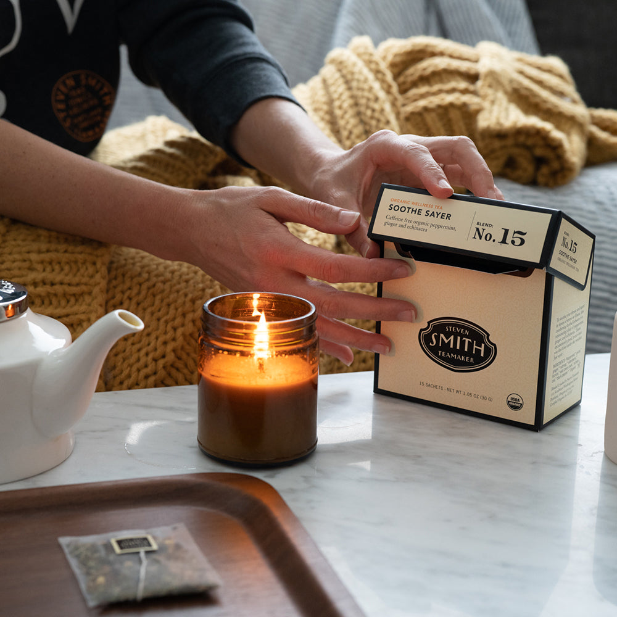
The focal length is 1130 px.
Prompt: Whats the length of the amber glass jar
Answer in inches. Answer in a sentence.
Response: The overall length of the amber glass jar works out to 4.0 inches.

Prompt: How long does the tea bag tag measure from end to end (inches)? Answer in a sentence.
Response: The physical length of the tea bag tag comes to roughly 0.9 inches.

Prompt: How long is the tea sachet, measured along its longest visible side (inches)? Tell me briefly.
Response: The length of the tea sachet is about 2.8 inches.

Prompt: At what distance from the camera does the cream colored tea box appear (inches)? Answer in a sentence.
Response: The cream colored tea box appears at a camera distance of 27.9 inches.

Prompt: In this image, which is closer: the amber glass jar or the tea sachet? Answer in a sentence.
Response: When the amber glass jar and the tea sachet are compared by distance to the camera, the closer is the tea sachet.

